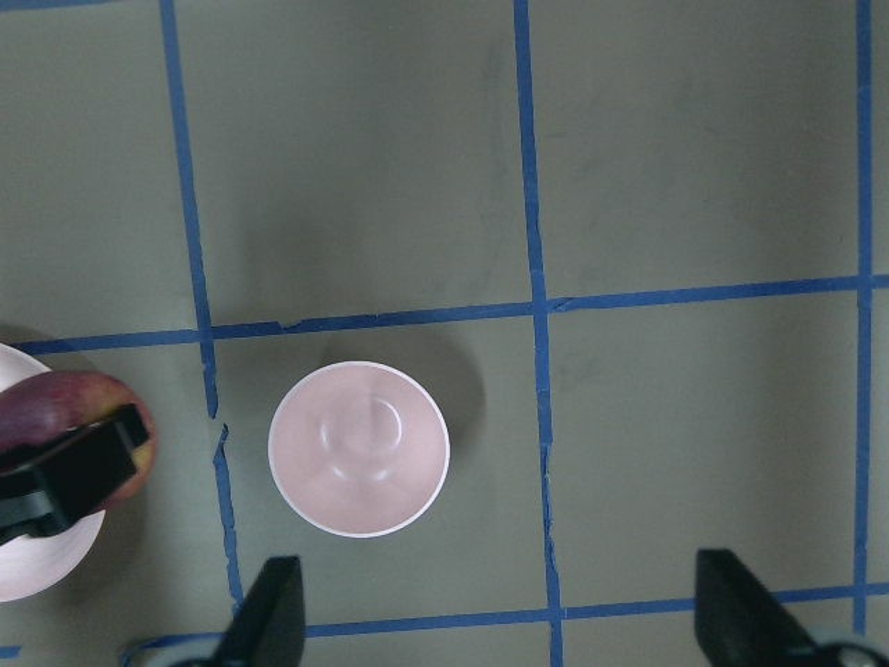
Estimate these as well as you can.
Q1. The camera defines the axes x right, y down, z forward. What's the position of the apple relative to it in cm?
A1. (-19.2, 3.2, 31.4)

